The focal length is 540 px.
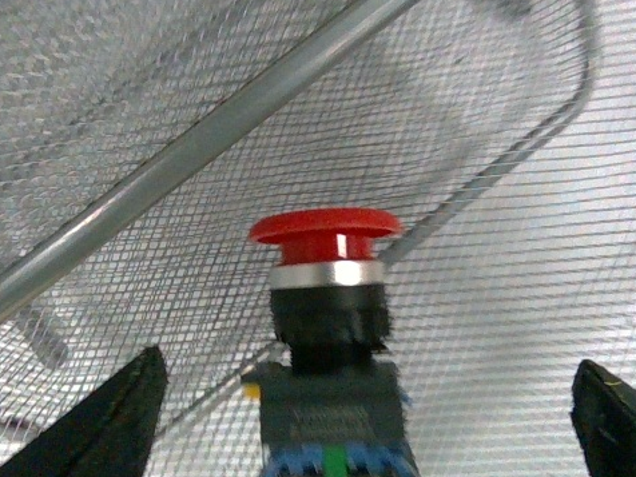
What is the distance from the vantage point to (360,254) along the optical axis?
102mm

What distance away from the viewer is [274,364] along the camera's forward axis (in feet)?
0.346

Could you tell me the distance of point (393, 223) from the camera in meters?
0.105

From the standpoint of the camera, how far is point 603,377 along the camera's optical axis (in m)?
0.093

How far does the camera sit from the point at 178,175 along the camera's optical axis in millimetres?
121

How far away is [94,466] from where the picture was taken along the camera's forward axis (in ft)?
0.247

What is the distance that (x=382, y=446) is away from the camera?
95 millimetres

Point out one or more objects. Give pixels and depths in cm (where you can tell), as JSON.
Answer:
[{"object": "silver wire rack", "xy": [285, 88]}, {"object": "button", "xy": [329, 357], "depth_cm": 9.9}]

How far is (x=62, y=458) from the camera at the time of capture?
0.070 meters

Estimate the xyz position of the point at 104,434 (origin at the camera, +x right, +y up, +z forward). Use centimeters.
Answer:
(-3.1, -2.9, 7.7)

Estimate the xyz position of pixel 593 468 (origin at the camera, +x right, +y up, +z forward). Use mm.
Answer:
(48, -40, 93)
